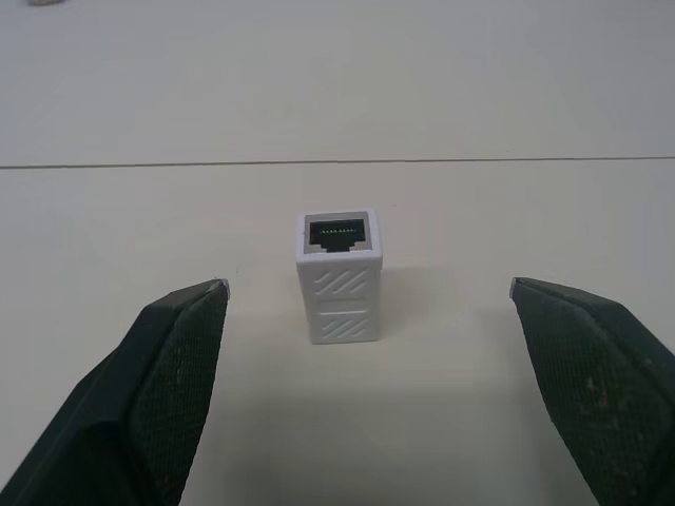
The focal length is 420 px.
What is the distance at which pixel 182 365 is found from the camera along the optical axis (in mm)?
71

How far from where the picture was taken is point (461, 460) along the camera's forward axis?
0.095 metres

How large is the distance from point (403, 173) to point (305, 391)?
0.347 ft

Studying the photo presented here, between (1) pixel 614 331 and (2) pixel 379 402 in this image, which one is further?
(2) pixel 379 402

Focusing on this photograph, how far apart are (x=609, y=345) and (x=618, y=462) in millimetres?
18

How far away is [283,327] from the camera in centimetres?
12.5

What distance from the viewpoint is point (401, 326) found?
4.87 inches

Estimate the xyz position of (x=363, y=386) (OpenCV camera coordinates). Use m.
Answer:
(0.007, 0.035, 0.112)

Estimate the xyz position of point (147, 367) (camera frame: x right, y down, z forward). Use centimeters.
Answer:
(-2.9, 1.7, 6.2)

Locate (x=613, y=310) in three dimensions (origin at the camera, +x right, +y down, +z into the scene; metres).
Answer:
(0.048, 0.009, 0.071)

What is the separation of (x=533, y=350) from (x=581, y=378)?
0.059 ft

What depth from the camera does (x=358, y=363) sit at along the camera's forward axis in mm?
116

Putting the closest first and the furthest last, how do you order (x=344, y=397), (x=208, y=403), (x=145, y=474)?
(x=145, y=474), (x=208, y=403), (x=344, y=397)

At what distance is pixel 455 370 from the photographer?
11.2cm

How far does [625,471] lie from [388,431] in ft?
0.171

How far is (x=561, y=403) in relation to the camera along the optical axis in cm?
7.8

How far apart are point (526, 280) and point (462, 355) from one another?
30mm

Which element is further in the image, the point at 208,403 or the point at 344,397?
the point at 344,397

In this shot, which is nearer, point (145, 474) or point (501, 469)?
point (145, 474)

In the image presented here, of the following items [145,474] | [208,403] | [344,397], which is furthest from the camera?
[344,397]

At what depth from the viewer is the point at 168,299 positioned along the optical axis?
0.080 metres

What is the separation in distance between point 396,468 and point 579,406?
0.044m

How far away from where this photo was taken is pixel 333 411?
0.351 feet
